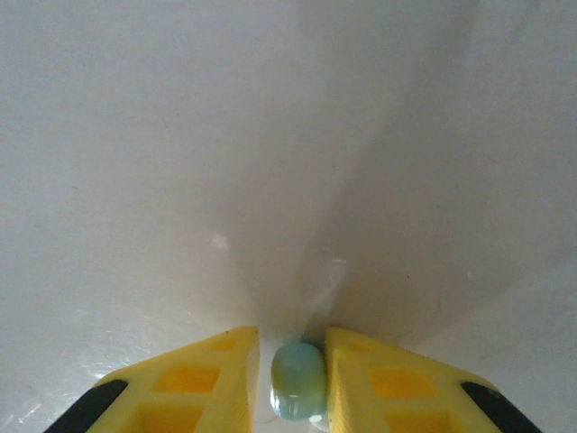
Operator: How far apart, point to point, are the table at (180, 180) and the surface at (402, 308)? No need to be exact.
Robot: 2 inches.
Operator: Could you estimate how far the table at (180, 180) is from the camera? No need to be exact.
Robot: 3 inches.
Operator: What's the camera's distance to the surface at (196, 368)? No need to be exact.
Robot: 3 inches.
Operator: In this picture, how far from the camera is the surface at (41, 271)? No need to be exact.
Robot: 4 inches.
